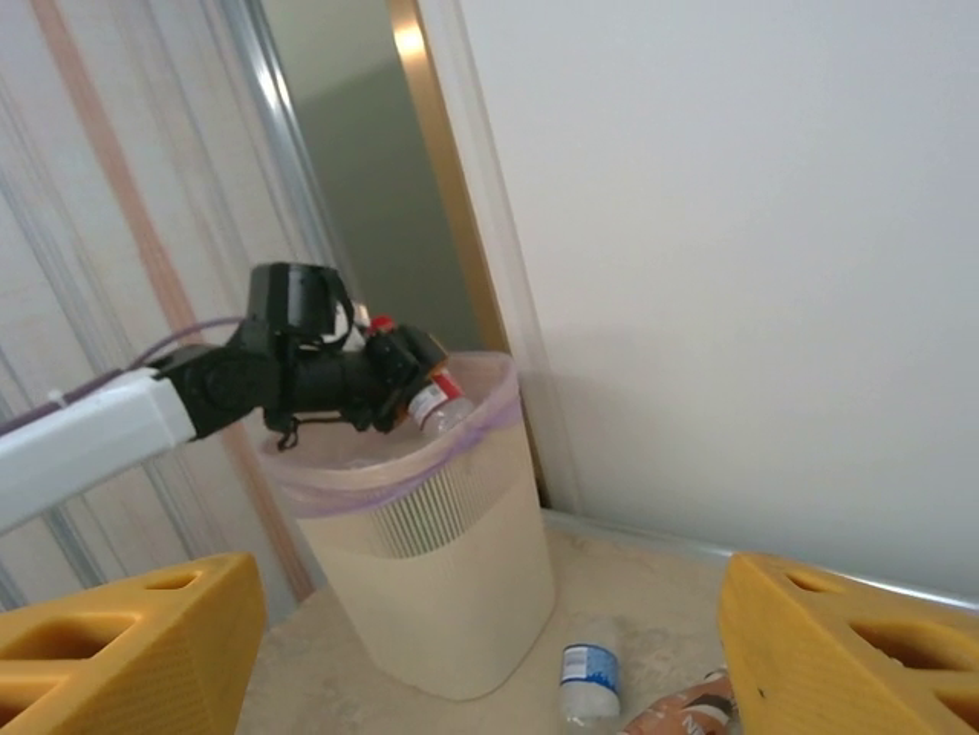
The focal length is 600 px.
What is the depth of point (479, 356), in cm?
70.7
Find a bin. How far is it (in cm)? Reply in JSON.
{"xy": [445, 599], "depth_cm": 57.8}
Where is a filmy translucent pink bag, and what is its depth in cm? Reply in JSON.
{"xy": [369, 467], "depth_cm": 51.2}
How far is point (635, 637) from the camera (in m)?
0.651
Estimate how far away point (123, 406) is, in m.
0.409
